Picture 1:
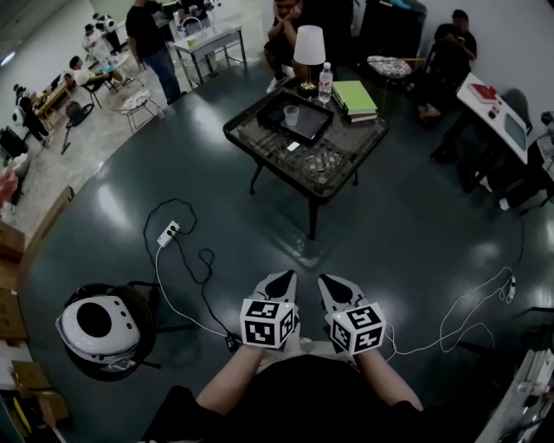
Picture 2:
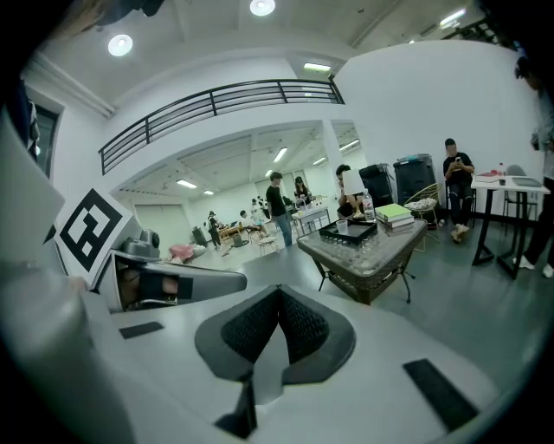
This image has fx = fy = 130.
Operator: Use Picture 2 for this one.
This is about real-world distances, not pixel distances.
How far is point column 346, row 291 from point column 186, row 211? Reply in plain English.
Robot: The distance is about 6.45 m.
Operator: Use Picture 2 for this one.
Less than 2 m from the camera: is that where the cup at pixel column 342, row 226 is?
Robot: yep
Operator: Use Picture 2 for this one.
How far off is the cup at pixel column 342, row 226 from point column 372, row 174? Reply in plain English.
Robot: About 1.67 m, straight-line.
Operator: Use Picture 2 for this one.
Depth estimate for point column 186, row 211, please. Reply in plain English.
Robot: That's 5.20 m.
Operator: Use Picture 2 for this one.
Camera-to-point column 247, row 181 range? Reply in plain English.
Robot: The camera is 5.50 m from point column 247, row 181.
